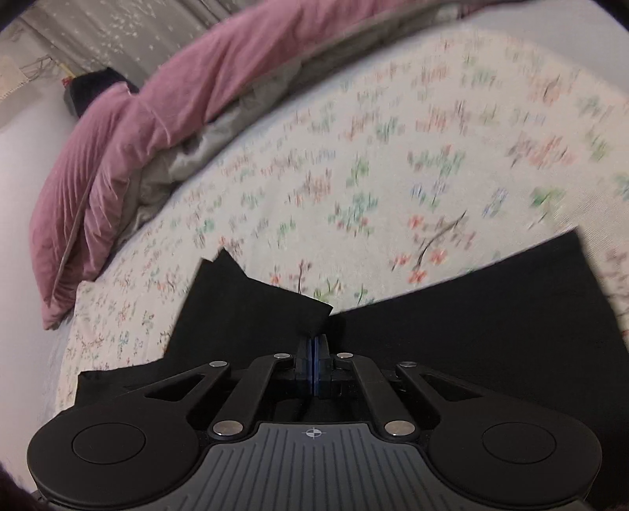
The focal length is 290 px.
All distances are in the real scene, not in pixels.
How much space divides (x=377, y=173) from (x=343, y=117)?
13.3 cm

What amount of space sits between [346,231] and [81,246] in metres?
0.81

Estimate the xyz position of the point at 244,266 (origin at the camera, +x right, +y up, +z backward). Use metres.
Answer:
(-0.064, 0.005, -0.252)

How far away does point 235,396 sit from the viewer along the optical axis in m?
0.07

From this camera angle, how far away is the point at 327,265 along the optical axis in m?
0.20

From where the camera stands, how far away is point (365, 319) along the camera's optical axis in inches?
6.36

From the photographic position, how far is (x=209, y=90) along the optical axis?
0.45 metres

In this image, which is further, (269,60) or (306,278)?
(269,60)

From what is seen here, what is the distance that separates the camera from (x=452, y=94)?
0.23m

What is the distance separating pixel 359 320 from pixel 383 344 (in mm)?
22

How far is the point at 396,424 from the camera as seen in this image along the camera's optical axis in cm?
5.6

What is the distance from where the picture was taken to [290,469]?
0.146 ft

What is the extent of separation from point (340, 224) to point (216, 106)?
41.7 cm

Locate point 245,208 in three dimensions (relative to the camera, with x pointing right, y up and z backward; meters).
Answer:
(-0.079, 0.071, -0.311)

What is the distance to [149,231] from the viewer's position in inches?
20.69

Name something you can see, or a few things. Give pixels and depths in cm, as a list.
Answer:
- black pants [452,346]: 12.7 cm

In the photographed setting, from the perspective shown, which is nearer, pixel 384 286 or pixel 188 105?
pixel 384 286
